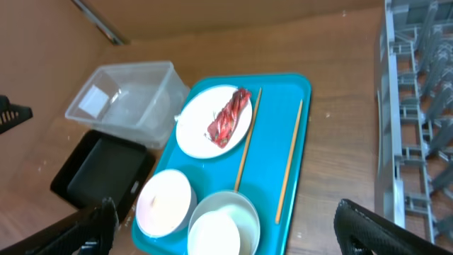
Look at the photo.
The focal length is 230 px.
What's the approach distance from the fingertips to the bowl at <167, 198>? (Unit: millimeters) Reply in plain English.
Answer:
To be level with the bowl at <167, 198>, the gripper must still advance 285 millimeters.
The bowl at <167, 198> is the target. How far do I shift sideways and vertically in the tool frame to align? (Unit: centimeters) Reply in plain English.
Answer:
Aligning the claw with the bowl at <167, 198> in the end effector's frame takes 11.6 centimeters left and 25.0 centimeters down.
